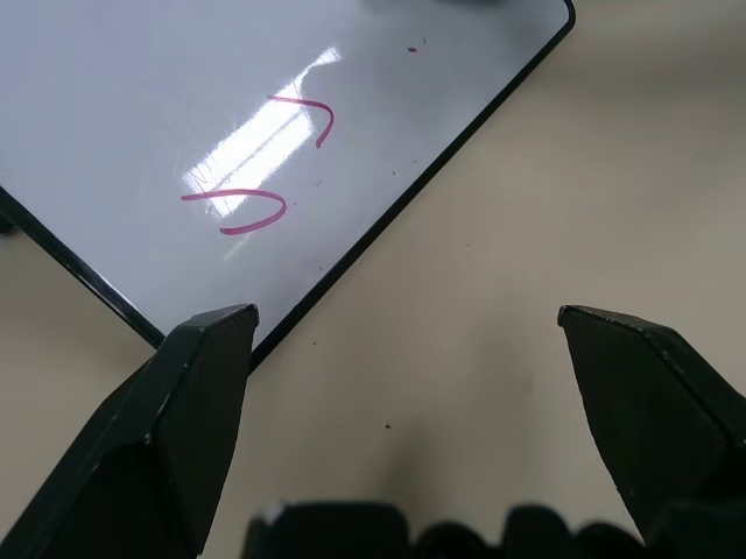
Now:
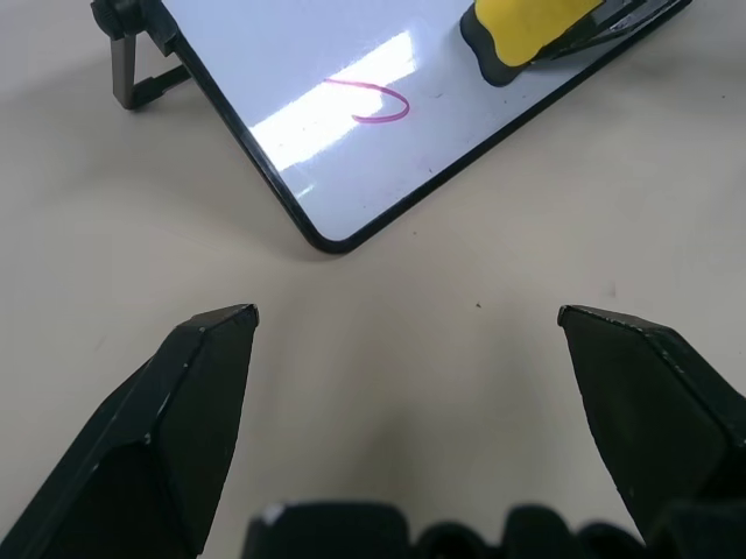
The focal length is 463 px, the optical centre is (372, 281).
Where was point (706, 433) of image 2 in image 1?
on the gripper
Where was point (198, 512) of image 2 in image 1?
on the gripper
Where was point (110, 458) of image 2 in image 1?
on the gripper
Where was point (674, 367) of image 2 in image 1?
on the gripper
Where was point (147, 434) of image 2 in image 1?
on the gripper
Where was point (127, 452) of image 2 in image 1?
on the gripper
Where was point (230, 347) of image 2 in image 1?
on the gripper
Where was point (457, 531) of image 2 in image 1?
on the gripper
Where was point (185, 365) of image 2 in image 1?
on the gripper
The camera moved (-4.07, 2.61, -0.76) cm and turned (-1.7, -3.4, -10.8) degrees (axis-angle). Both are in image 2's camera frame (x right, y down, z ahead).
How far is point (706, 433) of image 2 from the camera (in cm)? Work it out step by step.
Same point in image 1: it moves with the camera, so can't triangulate
Depth by eye ≈ 6.1 cm
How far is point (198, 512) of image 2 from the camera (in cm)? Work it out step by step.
Same point in image 1: it moves with the camera, so can't triangulate
Depth by eye ≈ 6.8 cm
